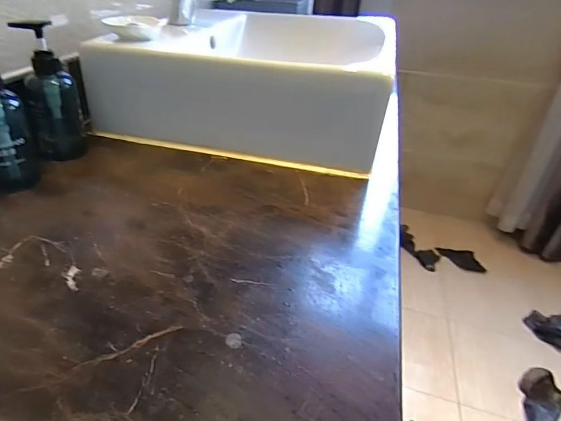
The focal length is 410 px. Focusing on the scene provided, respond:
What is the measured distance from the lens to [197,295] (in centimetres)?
32.9

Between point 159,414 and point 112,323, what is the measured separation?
3.40 inches

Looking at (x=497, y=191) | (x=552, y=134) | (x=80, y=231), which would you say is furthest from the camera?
(x=497, y=191)

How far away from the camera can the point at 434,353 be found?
3.585 ft

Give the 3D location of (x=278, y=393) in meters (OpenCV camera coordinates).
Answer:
(-0.003, 0.120, 0.265)

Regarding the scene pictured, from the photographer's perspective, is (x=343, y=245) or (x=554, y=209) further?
(x=554, y=209)

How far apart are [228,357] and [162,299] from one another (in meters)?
0.077

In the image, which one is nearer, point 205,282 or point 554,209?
point 205,282

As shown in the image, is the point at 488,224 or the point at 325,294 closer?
the point at 325,294

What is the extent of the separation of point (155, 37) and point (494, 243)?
4.331 ft

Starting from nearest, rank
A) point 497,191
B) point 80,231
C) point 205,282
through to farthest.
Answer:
1. point 205,282
2. point 80,231
3. point 497,191

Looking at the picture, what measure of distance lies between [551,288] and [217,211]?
1.277 meters

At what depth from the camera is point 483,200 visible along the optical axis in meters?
1.559

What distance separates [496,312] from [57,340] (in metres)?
1.252

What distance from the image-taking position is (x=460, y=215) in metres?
1.653

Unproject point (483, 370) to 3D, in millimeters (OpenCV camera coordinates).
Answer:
(494, 399, 1078)

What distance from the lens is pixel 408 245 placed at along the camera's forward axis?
1.485 m

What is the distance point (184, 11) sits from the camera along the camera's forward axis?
0.670 meters

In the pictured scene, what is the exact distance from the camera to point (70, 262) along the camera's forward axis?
0.343m

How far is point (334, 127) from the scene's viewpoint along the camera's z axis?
1.708ft

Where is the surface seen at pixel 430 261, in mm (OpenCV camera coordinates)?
(472, 165, 1391)

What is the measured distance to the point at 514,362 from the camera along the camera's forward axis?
110.4 cm

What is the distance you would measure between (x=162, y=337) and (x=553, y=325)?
1.250 metres
